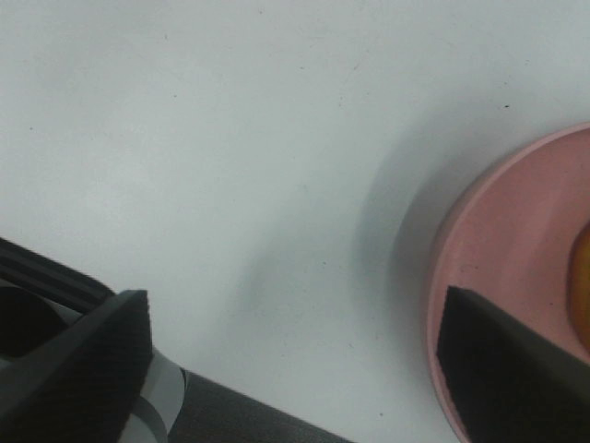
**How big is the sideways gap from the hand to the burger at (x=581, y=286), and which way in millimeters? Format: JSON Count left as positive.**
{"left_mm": -156}

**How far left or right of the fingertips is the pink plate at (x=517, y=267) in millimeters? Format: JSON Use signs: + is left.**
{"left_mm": -128}

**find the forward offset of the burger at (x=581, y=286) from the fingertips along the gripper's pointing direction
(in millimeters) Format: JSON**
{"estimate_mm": 113}

